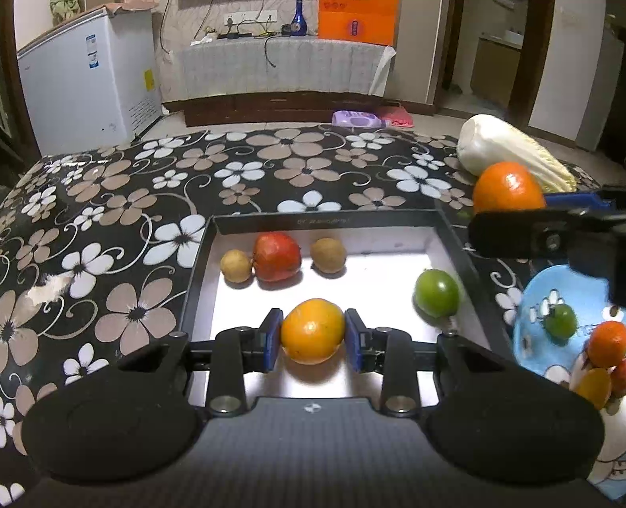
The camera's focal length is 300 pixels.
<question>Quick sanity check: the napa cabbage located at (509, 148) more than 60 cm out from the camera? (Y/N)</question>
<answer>N</answer>
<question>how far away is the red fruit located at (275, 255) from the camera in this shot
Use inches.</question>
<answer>8</answer>
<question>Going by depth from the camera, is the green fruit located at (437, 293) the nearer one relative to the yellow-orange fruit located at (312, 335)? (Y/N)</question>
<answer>N</answer>
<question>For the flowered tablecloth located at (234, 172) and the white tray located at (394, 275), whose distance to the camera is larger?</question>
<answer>flowered tablecloth</answer>
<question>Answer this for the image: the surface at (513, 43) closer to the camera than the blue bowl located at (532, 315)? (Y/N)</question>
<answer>N</answer>
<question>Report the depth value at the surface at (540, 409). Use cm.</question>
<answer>5</answer>
